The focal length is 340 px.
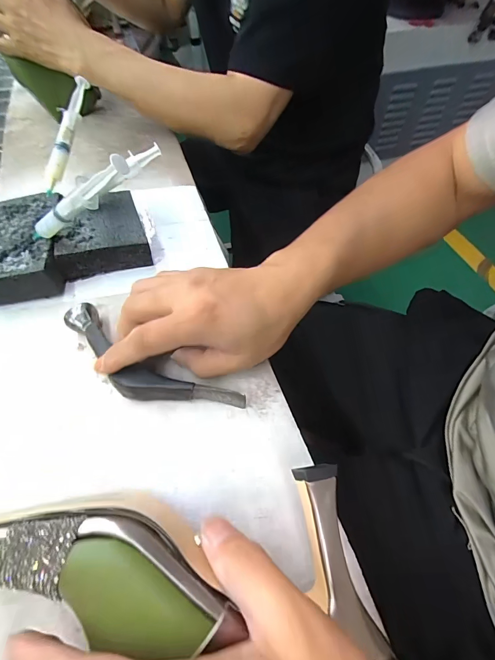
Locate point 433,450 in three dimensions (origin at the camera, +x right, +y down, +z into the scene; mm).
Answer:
(184, 120, 335)

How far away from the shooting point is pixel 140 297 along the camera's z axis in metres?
0.260

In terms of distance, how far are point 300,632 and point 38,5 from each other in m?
0.678

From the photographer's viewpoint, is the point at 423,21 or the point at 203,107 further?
the point at 423,21

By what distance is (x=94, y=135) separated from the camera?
51.7 centimetres

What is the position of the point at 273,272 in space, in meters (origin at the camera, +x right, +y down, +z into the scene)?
(0.021, -0.047, 0.274)

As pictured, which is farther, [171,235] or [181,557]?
[171,235]

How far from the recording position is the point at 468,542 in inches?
11.61

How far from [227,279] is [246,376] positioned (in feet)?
0.276

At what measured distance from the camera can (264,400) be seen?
10.86 inches

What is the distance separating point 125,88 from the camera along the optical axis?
47.1 cm

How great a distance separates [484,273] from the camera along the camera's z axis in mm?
1371

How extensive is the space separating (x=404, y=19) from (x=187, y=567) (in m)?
1.510

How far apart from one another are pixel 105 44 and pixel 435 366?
62.4 centimetres

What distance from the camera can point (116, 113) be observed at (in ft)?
1.836

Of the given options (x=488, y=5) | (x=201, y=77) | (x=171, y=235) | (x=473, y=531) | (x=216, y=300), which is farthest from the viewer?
(x=488, y=5)

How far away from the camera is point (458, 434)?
13.50 inches

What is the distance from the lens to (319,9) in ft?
1.382

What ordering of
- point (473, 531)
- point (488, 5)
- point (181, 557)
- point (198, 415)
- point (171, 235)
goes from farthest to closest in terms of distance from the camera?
point (488, 5) > point (171, 235) > point (473, 531) > point (198, 415) > point (181, 557)

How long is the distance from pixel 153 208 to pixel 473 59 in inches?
56.31

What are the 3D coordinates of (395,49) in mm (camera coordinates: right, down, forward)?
(481, -912, 1097)

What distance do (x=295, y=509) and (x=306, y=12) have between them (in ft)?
1.751

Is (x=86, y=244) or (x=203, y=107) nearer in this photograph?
(x=86, y=244)
